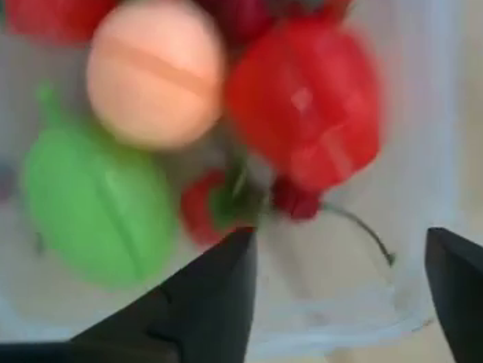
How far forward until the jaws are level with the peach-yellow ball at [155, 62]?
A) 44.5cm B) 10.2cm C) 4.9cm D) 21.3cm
C
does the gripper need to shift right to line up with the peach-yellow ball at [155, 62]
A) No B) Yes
A
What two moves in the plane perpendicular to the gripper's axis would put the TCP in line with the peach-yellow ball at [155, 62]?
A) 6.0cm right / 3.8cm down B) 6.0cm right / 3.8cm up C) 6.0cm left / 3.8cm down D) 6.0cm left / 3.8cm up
D
